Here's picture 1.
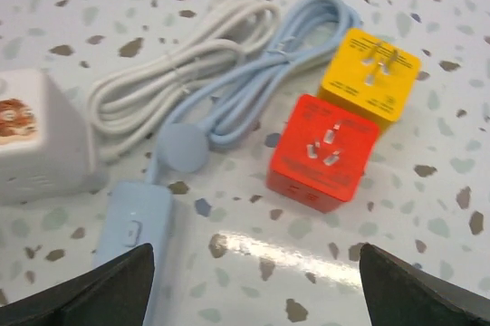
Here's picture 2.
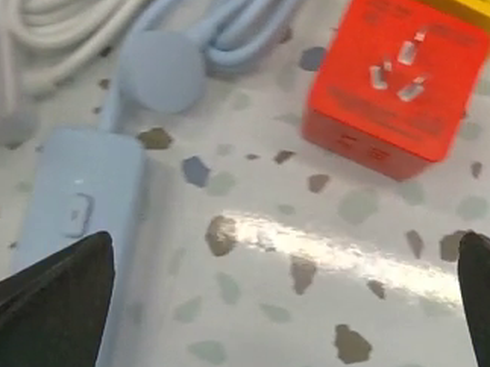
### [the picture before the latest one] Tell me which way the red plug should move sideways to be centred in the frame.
left

